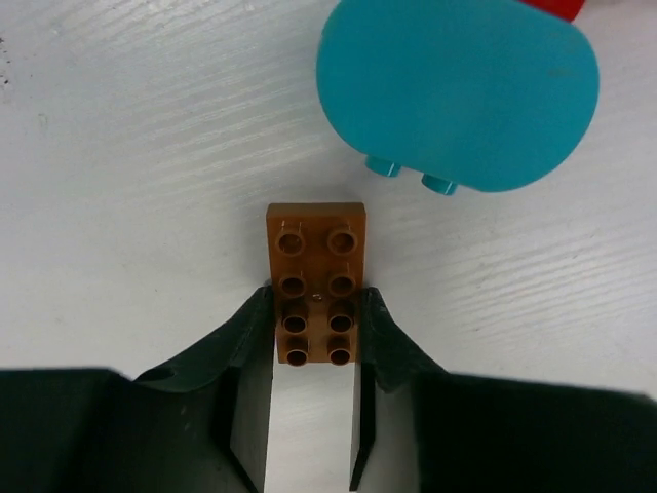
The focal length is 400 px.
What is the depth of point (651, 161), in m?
0.125
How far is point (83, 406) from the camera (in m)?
0.035
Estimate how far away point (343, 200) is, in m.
0.131
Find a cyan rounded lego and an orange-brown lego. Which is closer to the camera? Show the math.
Cyan rounded lego: at (457, 92), depth ≈ 8.4 cm
Orange-brown lego: at (315, 272), depth ≈ 13.5 cm
Compare the depths: 8.4 < 13.5
Answer: cyan rounded lego
